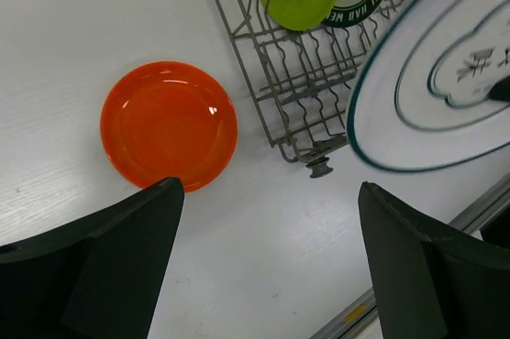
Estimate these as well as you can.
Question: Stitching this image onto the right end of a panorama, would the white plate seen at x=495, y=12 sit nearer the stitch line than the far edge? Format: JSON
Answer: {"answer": "no"}

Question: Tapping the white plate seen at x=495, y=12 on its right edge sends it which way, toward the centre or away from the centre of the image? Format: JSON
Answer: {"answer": "toward the centre"}

